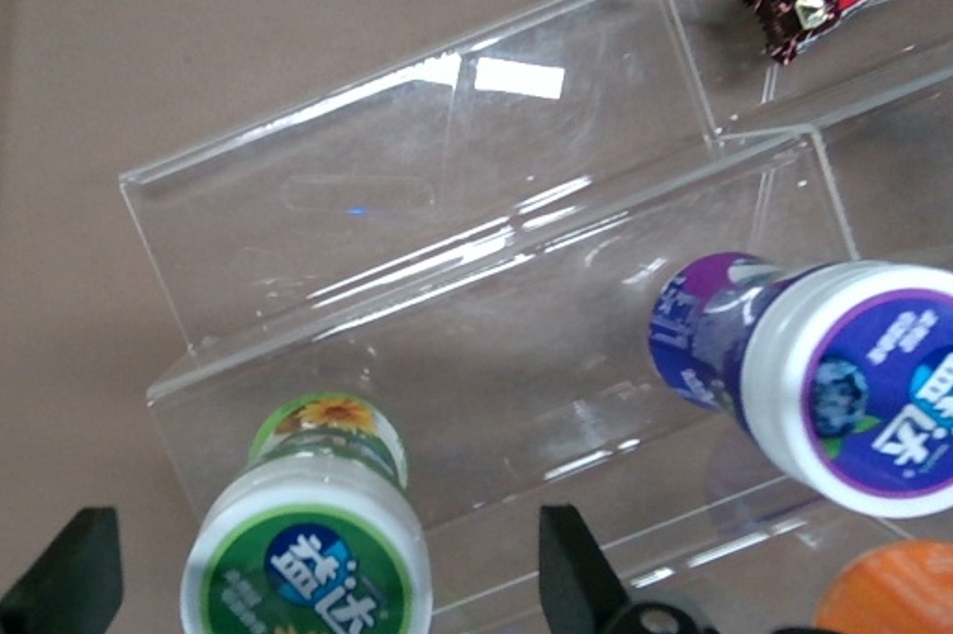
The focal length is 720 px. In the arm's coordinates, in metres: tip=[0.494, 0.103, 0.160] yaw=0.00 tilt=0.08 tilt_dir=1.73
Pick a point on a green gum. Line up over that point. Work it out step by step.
Green gum: pixel (312, 583)
Going straight down, the gripper lands at: (335, 513)
Gap right in the picture: about -0.005 m
Gap up in the picture: about -0.014 m
Picture right, in the arm's axes = (cos(yaw), sin(yaw)) = (cos(0.00), sin(0.00)) = (1.000, 0.000)
Picture up, in the arm's axes = (-sin(yaw), cos(yaw)) = (0.000, 1.000)
Move = gap right * picture right + gap up * picture up = -0.005 * (1.000, 0.000) + (-0.014) * (0.000, 1.000) = (-0.005, -0.014) m
New position = tip + move = (0.494, 0.103) + (-0.005, -0.014) = (0.489, 0.089) m
Distance to move = sqrt((-0.005)^2 + (-0.014)^2) = 0.015 m
Lined up before the move (within 0.02 m)? 0.015 < 0.02, so yes
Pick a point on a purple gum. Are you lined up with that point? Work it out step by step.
Purple gum: pixel (846, 369)
Going straight down, the gripper lands at: (335, 513)
Gap right in the picture: about 0.109 m
Gap up in the picture: about 0.029 m
Picture right, in the arm's axes = (cos(yaw), sin(yaw)) = (cos(0.00), sin(0.00)) = (1.000, 0.000)
Picture up, in the arm's axes = (-sin(yaw), cos(yaw)) = (0.000, 1.000)
Move = gap right * picture right + gap up * picture up = 0.109 * (1.000, 0.000) + 0.029 * (0.000, 1.000) = (0.109, 0.029) m
New position = tip + move = (0.494, 0.103) + (0.109, 0.029) = (0.603, 0.132) m
Distance to move = sqrt(0.109^2 + 0.029^2) = 0.113 m
Lined up (within 0.02 m)? 0.113 >= 0.02, so no
